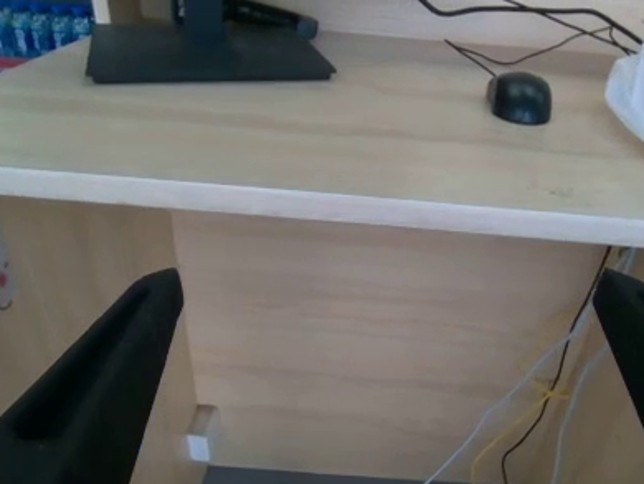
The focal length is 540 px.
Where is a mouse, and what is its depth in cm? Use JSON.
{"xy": [519, 99], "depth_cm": 45.2}
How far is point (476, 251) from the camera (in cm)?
85.0
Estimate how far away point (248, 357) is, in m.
1.019
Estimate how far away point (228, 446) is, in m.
1.195
